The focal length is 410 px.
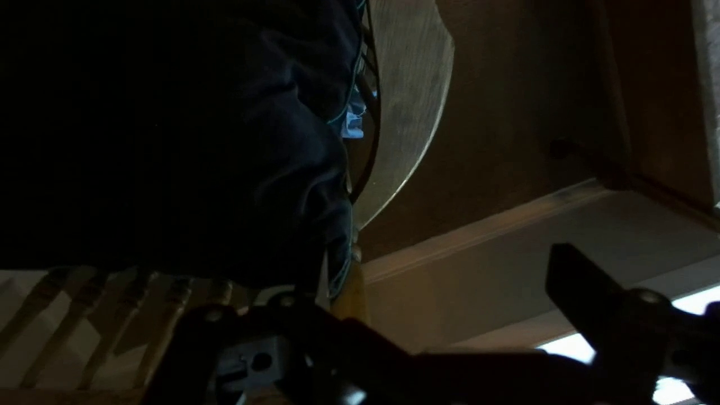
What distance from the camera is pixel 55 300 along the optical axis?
433 mm

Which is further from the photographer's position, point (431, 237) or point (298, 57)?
point (431, 237)

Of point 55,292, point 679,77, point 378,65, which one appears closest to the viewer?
point 378,65

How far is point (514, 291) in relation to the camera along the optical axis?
84.3 centimetres

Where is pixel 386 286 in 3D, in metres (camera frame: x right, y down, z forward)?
(0.061, 0.210, 1.062)

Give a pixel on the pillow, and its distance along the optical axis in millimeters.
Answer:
(225, 140), 337 millimeters

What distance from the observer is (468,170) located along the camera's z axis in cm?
106.9

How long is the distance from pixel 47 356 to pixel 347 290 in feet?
0.893

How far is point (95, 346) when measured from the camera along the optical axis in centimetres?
39.0

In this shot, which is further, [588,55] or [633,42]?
[588,55]

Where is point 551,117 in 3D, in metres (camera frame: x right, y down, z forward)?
(0.465, -0.216, 1.014)

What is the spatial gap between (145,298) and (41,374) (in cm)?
10.0

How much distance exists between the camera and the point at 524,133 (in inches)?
40.59

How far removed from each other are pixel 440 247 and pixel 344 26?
31.31 inches

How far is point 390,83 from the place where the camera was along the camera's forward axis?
0.331m

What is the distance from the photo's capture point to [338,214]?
0.370m

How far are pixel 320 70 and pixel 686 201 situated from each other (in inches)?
22.86

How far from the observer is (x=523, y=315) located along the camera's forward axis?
77.4 cm
